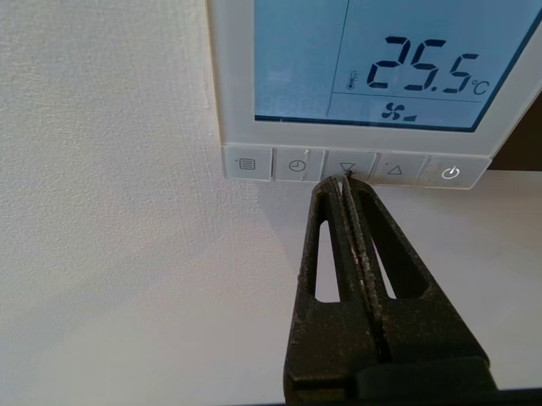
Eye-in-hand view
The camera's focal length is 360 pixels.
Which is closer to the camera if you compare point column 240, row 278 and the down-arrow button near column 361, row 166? the down-arrow button near column 361, row 166
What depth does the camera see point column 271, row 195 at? 15.2 centimetres
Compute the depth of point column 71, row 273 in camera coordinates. 19.1 centimetres
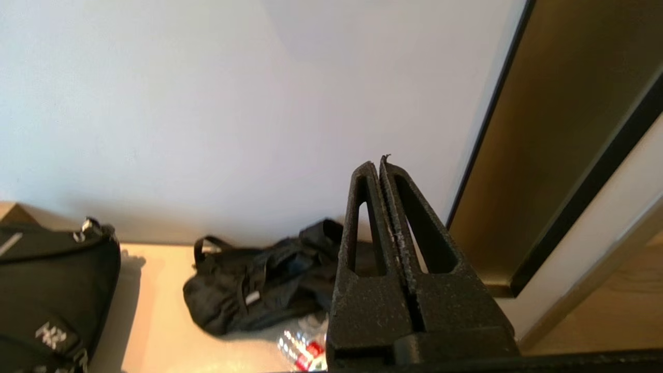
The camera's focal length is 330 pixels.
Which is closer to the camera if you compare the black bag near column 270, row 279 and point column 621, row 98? point column 621, row 98
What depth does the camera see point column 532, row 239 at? 87.4 centimetres
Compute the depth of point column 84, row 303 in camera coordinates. 64.8 centimetres
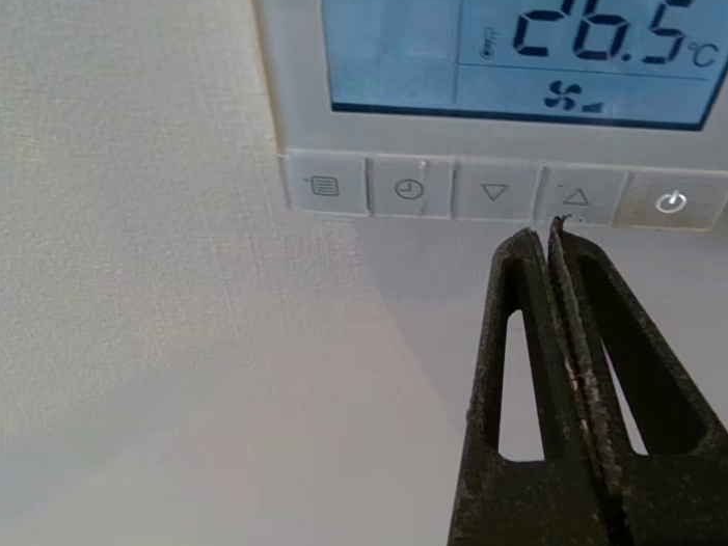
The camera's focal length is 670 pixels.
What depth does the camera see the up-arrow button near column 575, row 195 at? 11.8 centimetres
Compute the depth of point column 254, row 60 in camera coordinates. 12.7 centimetres
